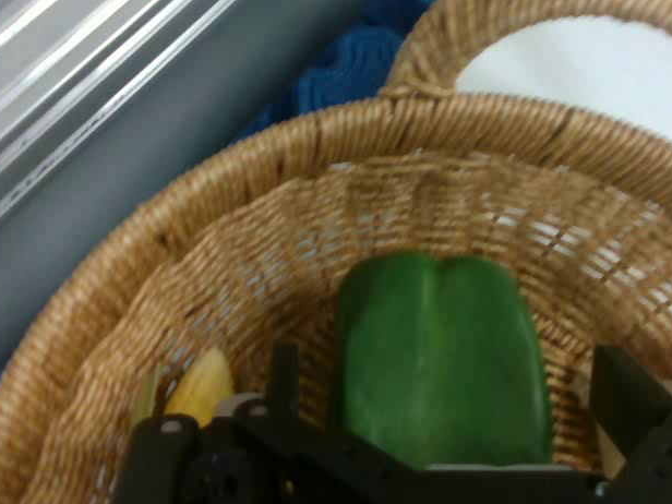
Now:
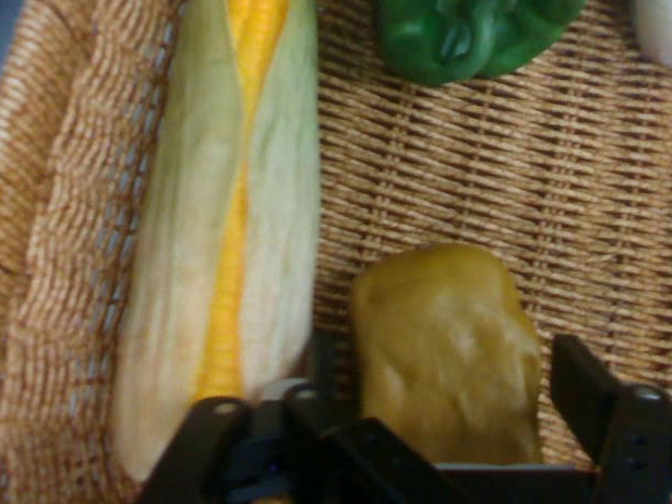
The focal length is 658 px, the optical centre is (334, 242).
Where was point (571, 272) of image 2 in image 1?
out of view
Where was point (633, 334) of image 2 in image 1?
out of view
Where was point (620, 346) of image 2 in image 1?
out of view
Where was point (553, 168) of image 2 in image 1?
out of view
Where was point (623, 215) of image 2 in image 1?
out of view
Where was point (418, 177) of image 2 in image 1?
out of view
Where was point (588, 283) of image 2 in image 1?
out of view
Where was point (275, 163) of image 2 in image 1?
out of view
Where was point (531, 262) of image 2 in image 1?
out of view
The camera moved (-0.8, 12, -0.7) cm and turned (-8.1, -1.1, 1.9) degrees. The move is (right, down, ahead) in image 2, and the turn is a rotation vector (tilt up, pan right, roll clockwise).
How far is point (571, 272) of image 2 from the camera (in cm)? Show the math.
In image 1: out of view, so can't triangulate
Depth ≈ 23.4 cm
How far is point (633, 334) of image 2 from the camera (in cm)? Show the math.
In image 1: out of view, so can't triangulate
Depth ≈ 23.1 cm
